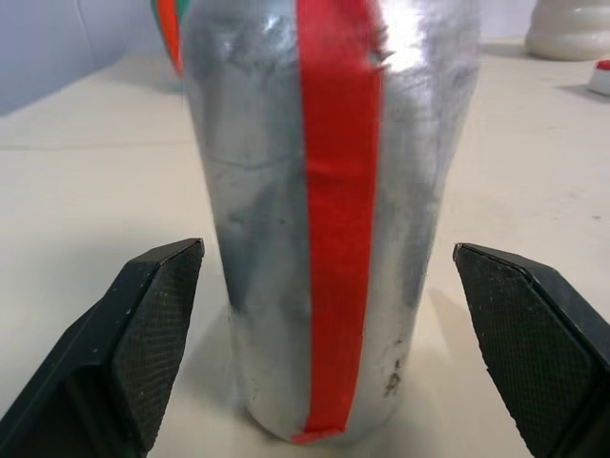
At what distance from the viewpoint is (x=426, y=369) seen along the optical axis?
103 mm

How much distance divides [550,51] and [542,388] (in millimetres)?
521

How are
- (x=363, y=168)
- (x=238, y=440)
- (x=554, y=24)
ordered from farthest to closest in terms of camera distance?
(x=554, y=24) > (x=238, y=440) > (x=363, y=168)

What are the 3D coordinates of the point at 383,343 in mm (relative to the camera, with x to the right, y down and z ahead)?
(15, 22, 72)

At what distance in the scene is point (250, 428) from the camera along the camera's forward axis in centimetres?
9.2

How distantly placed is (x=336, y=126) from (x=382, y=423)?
7.3 centimetres

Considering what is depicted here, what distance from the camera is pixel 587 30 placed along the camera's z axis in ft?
1.379

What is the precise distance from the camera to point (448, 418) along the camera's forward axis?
9.1cm

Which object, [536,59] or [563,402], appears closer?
[563,402]

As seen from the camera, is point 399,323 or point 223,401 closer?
point 399,323

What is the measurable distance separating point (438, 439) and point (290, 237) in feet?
0.212

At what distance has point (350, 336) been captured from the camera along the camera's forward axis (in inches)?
2.69

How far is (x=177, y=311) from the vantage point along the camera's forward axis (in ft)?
0.270

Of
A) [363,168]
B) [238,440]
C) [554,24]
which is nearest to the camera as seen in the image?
[363,168]

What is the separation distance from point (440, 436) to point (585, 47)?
52.2cm

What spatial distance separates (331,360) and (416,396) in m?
0.040

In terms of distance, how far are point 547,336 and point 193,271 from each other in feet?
0.255

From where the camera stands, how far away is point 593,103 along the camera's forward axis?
301 millimetres

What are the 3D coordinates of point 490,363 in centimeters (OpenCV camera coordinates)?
(4.1, 2.9, 8.2)

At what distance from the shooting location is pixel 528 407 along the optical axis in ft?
0.225

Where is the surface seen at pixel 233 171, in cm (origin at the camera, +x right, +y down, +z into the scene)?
(-1.2, -1.0, 6.2)

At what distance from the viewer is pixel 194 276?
0.098 meters
